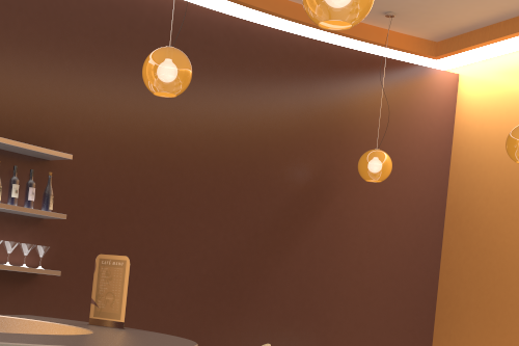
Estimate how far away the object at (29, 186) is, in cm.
672.8
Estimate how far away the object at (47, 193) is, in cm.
685.8
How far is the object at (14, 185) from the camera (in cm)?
660.8
